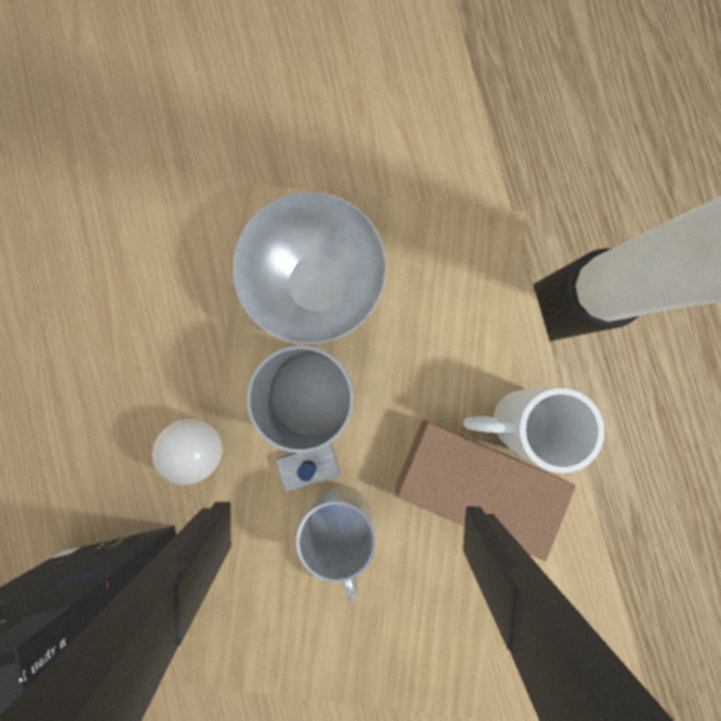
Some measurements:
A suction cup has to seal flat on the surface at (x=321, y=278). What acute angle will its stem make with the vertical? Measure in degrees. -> 0 degrees
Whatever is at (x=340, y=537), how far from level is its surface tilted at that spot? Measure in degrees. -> 0 degrees
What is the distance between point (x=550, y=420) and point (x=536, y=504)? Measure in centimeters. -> 9.5 centimetres
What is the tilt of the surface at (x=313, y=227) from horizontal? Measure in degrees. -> 47 degrees
